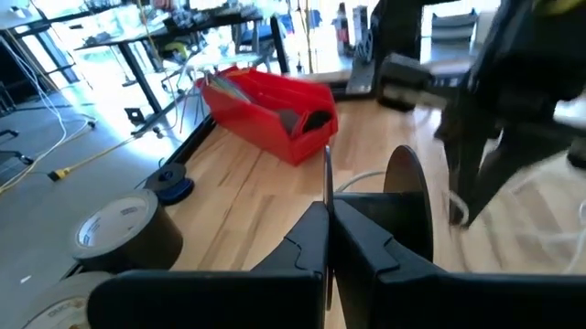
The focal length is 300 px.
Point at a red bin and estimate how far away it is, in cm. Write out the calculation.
Location: (277, 92)
Edge pixels: (260, 148), (277, 75)
Size in pixels = sqrt((277 - 260)^2 + (148 - 75)^2) = 75 px
Physical size ≈ 14.7 cm
Distance from the camera = focal length * physical size / size in pixels = 300 * 14.7 / 75 = 58.8 cm
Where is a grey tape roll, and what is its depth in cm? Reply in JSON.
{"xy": [126, 238], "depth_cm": 32.8}
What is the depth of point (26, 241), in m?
1.865
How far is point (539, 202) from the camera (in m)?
0.341
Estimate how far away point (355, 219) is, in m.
0.086
